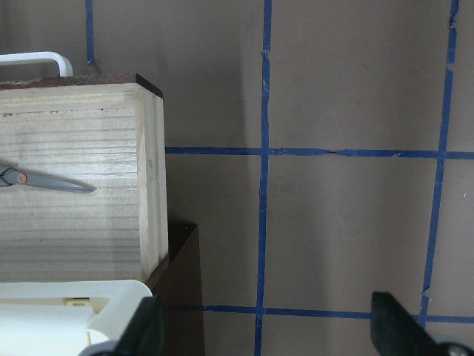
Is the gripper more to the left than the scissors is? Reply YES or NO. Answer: NO
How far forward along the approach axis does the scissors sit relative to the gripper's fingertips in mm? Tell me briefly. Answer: Approximately 231 mm.
